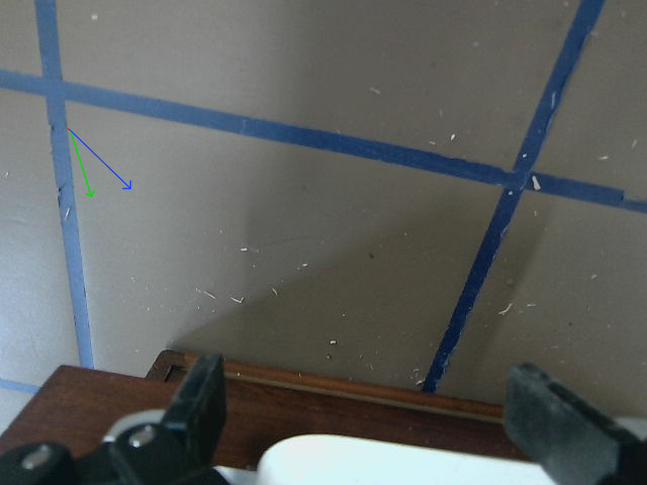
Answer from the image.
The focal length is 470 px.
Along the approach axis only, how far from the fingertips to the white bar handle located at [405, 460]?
10mm
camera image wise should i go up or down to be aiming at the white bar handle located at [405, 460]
Down
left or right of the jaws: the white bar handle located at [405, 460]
Right
